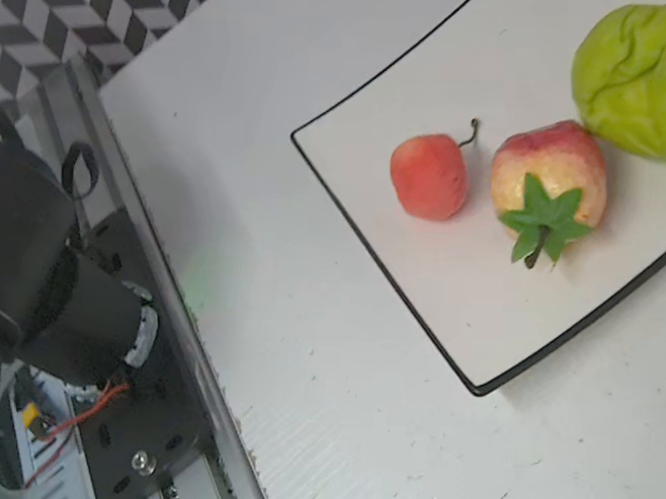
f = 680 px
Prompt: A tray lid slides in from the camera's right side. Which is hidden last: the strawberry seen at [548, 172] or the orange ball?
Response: The orange ball.

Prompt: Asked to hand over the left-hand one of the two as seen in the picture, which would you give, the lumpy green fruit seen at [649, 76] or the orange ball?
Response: The orange ball.

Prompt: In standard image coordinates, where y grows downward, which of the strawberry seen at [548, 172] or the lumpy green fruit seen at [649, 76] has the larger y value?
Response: The strawberry.

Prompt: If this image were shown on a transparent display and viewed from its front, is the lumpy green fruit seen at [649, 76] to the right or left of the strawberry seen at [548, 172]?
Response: Right.

